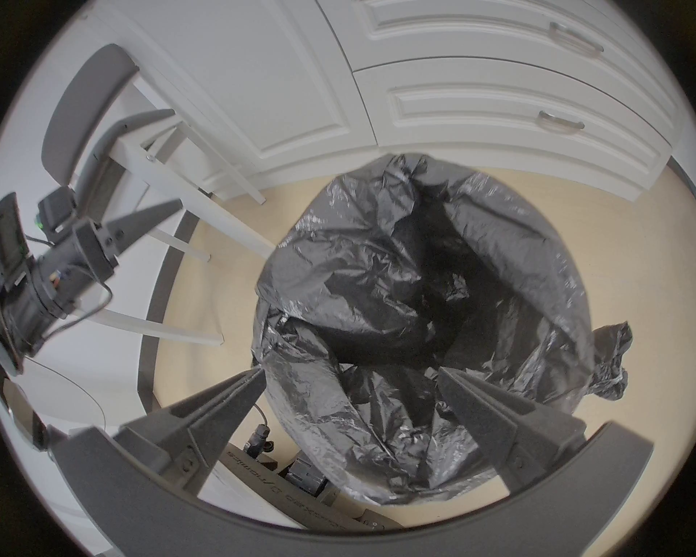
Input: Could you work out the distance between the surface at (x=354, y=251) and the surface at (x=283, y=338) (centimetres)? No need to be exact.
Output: They're about 9 centimetres apart.
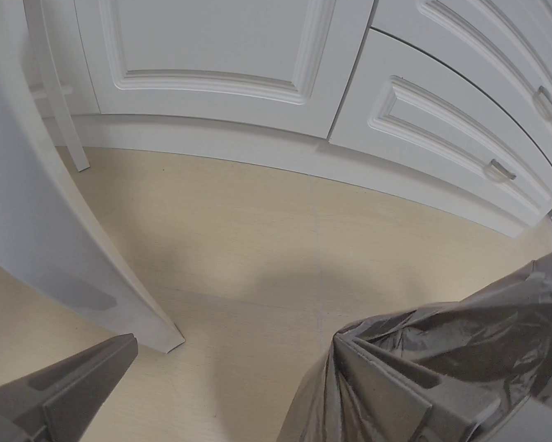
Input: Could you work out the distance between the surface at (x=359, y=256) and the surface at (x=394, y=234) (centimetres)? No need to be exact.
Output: They're about 10 centimetres apart.
